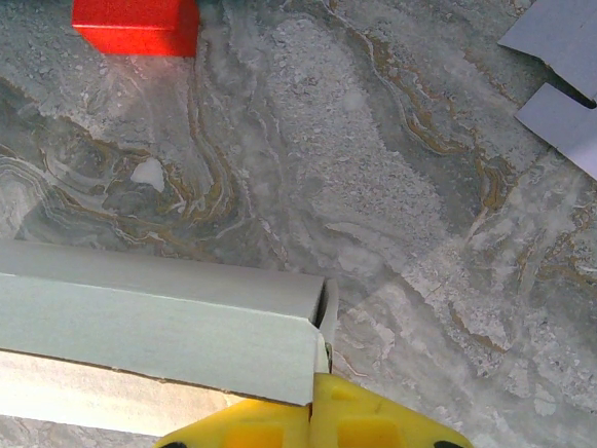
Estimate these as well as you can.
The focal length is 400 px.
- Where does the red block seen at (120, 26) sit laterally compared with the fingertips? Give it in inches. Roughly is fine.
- 4 inches left
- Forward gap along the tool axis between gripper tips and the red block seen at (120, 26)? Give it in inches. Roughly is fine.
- 7 inches
